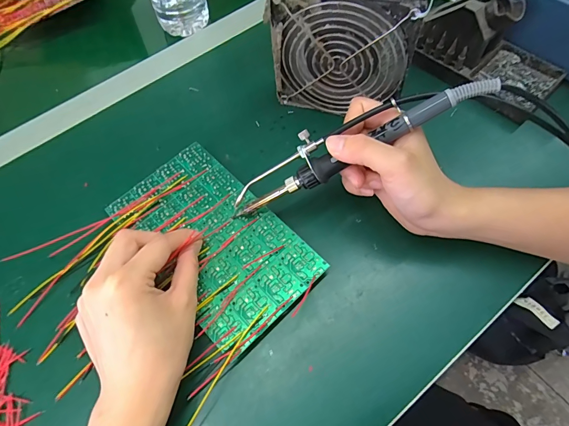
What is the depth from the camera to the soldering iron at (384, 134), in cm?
26.5
